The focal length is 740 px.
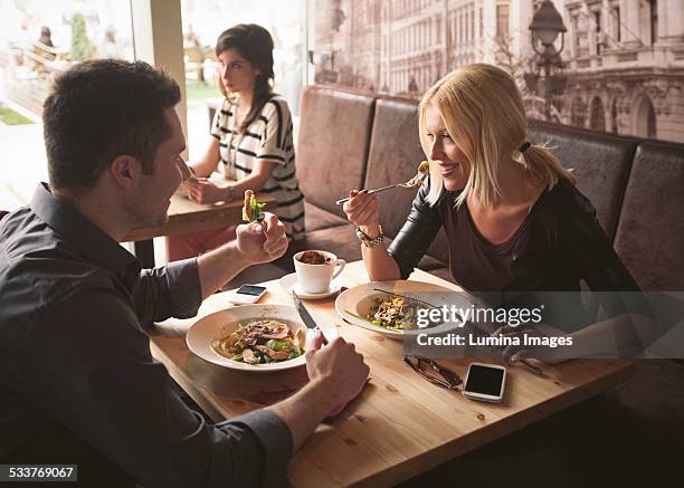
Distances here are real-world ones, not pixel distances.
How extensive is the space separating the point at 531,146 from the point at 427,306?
531mm

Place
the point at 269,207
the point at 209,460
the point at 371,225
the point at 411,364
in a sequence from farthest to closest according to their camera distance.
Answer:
the point at 269,207, the point at 371,225, the point at 411,364, the point at 209,460

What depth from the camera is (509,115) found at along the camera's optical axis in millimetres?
1811

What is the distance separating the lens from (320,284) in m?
1.76

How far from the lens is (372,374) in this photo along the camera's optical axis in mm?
1415

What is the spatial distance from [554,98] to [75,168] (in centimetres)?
213

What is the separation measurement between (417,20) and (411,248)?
1.92 meters

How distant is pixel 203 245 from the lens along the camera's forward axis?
3082 mm

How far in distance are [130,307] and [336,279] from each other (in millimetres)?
791

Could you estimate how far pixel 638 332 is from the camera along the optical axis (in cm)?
159

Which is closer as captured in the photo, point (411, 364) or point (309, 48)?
point (411, 364)

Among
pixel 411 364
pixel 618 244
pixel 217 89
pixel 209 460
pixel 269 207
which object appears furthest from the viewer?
pixel 217 89

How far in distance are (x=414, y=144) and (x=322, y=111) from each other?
0.81 metres

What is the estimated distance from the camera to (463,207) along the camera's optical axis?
1976mm

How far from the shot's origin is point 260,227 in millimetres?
1715

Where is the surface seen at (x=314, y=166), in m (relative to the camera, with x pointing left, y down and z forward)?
(0.14, -0.40, 3.79)

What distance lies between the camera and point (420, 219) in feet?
6.82

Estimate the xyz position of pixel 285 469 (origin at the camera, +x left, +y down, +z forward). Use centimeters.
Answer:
(9, 34, 111)

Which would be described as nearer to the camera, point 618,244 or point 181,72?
point 618,244

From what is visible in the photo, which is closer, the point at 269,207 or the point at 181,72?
the point at 269,207

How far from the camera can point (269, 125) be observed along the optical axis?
3037 mm

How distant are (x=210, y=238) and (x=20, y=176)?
1491 mm

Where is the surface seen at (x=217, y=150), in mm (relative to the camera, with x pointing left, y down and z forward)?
(569, -428, 3365)
